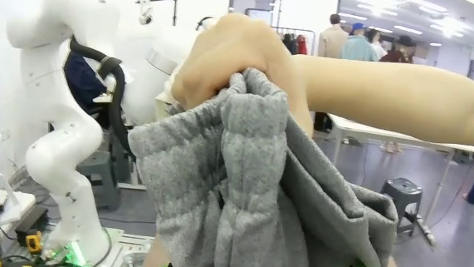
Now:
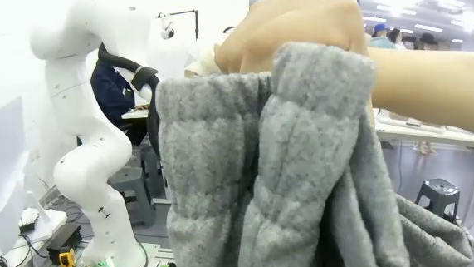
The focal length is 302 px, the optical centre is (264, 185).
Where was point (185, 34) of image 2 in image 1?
[162, 21]
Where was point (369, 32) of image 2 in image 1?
[347, 30]
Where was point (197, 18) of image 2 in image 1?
[175, 6]
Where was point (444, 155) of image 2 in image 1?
[411, 155]
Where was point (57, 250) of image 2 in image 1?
[25, 233]
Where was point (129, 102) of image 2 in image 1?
[101, 86]
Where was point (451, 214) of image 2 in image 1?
[412, 212]
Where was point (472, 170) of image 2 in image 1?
[437, 172]
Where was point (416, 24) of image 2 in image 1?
[395, 25]
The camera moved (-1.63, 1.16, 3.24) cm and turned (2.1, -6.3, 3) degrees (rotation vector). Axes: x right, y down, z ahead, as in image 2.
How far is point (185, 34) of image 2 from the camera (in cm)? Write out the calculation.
In image 1: (162, 21)
Lens distortion: too large to triangulate
Depth by eye ≈ 228.6 cm
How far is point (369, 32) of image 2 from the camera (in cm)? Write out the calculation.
In image 1: (347, 30)
Lens distortion: too large to triangulate
Depth by eye ≈ 368.5 cm
